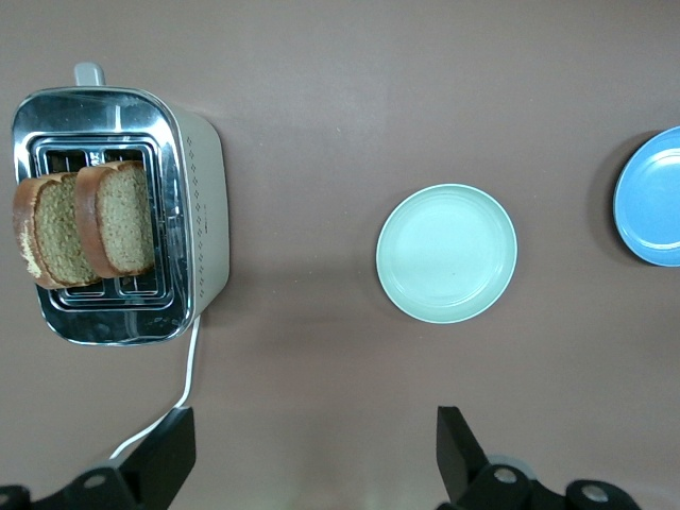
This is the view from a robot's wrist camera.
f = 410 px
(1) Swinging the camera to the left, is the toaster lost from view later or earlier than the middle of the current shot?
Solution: later
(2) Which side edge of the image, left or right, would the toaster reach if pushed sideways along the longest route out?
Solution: right
